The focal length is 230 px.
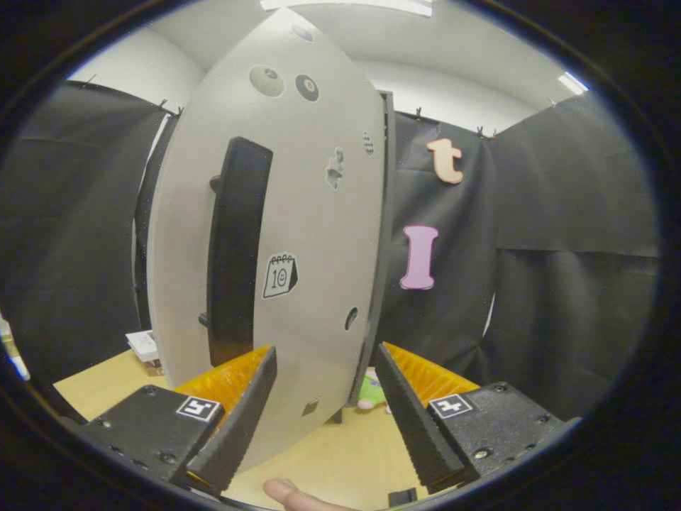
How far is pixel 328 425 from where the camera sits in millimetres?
471

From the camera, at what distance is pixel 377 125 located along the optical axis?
1.275 feet

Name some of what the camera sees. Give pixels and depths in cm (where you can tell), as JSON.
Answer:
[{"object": "square black-and-white marker", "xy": [198, 408], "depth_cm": 6.0}, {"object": "small calendar sticker", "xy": [280, 275]}, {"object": "pale cabinet door", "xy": [311, 233]}]

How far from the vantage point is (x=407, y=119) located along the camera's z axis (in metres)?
1.028

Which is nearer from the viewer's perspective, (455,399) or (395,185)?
(455,399)

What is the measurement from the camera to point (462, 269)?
101.3 cm

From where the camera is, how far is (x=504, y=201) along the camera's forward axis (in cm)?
94.3

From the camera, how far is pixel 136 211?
82.2 centimetres

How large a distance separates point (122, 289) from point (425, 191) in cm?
156.8

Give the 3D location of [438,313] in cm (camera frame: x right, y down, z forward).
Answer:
(47.5, 31.0, 101.8)

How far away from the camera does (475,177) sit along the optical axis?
1.006 metres

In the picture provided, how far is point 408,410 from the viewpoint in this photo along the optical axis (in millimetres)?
85

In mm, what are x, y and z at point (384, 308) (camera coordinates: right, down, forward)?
(201, 272, 1017)

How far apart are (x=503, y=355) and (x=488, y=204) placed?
0.854 metres

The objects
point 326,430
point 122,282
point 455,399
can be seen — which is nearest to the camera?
point 455,399

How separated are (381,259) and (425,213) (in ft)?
2.309

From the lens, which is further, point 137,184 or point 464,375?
point 464,375

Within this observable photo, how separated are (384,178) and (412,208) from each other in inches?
25.42
